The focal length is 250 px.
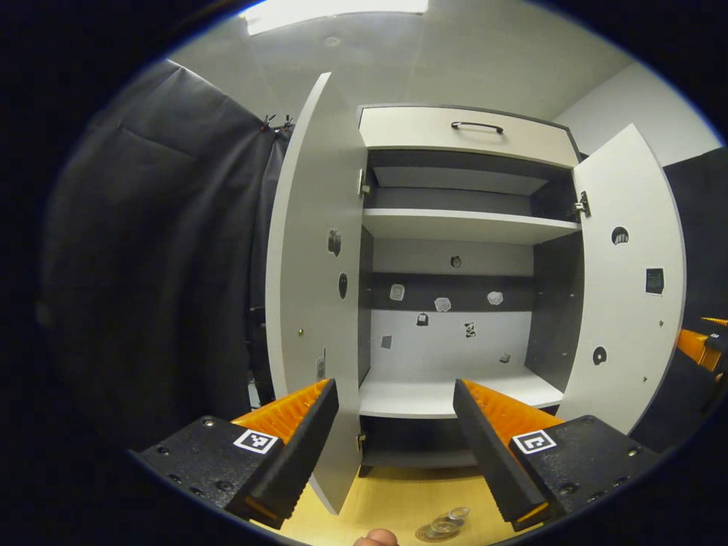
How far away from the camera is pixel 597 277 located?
0.957 ft

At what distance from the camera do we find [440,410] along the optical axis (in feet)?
1.315

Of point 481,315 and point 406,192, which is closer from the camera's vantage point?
point 481,315

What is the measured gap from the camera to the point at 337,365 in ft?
0.974

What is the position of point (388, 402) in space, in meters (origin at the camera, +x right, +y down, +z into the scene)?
(0.044, 0.314, 0.450)

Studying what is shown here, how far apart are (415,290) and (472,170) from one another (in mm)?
392

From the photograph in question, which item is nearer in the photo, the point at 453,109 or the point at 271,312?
the point at 271,312

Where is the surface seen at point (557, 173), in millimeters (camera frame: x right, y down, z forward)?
(440, -273, 386)

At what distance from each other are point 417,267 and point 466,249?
0.500ft

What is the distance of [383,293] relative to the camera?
679 millimetres

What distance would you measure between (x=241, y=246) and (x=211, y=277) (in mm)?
166

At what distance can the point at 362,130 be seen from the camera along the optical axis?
1.420 ft

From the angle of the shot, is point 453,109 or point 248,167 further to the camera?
point 248,167

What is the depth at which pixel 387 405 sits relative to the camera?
0.435 meters

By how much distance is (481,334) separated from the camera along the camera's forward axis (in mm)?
603

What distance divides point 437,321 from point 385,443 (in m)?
0.411

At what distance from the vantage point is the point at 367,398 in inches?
18.35

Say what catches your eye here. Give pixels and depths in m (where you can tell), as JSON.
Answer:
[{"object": "cabinet", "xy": [459, 129], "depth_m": 0.393}, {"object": "small clear bottle", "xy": [450, 524]}]
